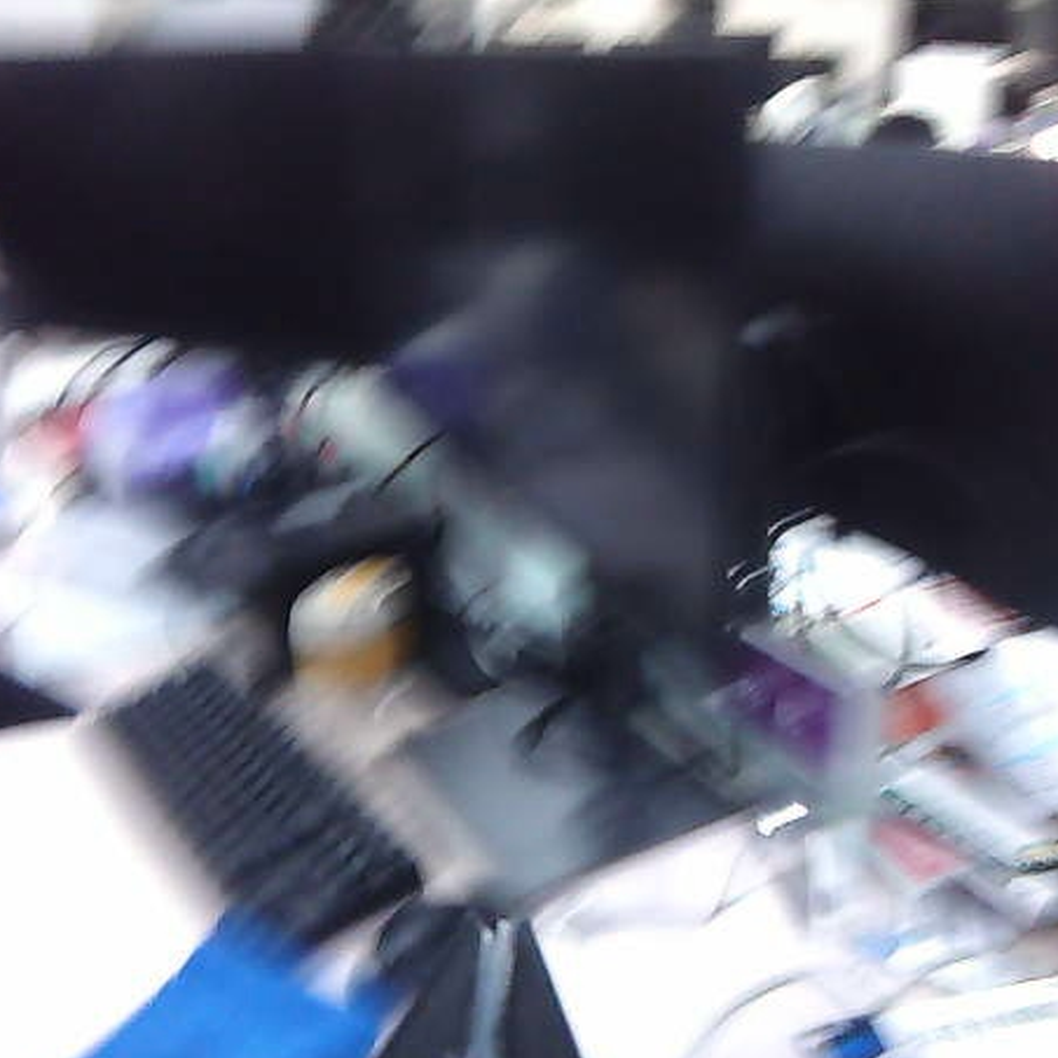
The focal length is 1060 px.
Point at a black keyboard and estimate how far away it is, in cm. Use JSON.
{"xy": [296, 853], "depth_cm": 77.3}
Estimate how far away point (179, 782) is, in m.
0.851
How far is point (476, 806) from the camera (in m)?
0.861
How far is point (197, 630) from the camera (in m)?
1.115
